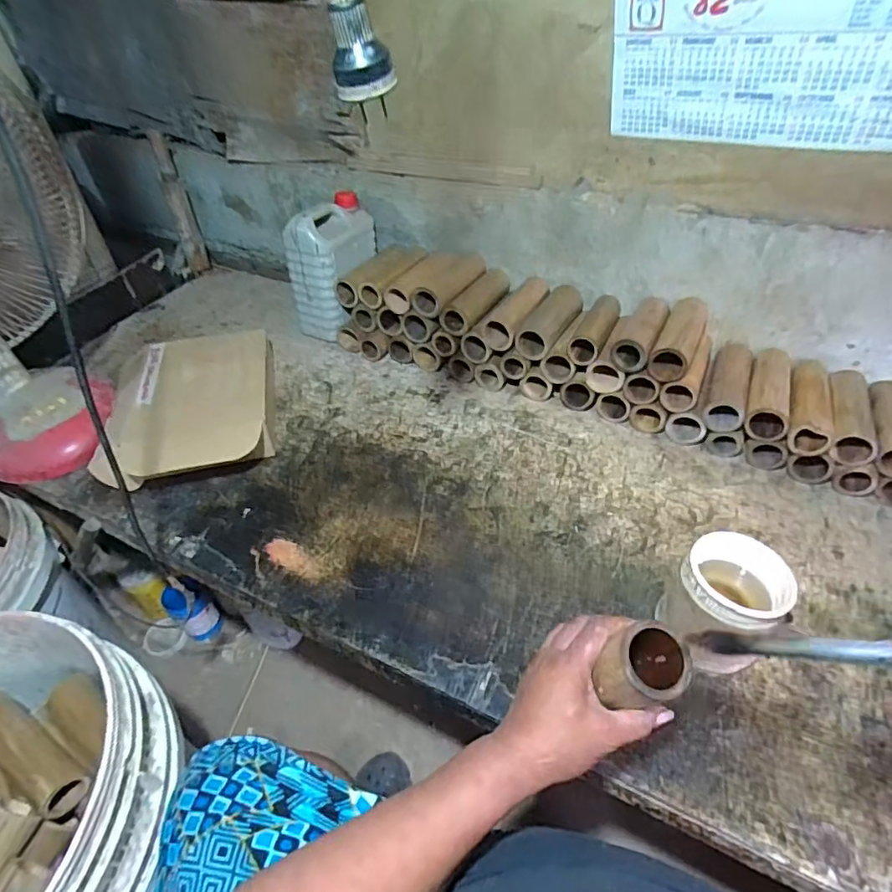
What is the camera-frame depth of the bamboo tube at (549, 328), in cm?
89.8
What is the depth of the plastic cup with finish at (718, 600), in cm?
56.1
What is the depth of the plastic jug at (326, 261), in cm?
103.7
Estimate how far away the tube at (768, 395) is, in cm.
81.5
